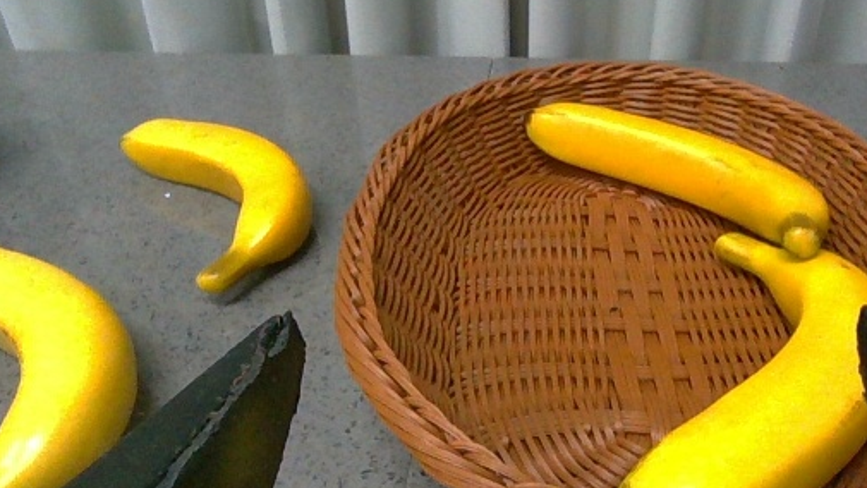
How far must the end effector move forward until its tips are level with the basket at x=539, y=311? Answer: 17 cm ahead.
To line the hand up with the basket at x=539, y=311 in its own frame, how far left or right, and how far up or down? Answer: The gripper should go 1 cm right and 15 cm down.
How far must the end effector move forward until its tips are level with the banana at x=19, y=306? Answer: 15 cm ahead.
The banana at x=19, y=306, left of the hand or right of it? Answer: Left!
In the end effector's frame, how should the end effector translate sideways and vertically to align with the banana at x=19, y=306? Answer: The in-plane displacement from the gripper axis to the banana at x=19, y=306 amounts to 22 cm left and 12 cm down.
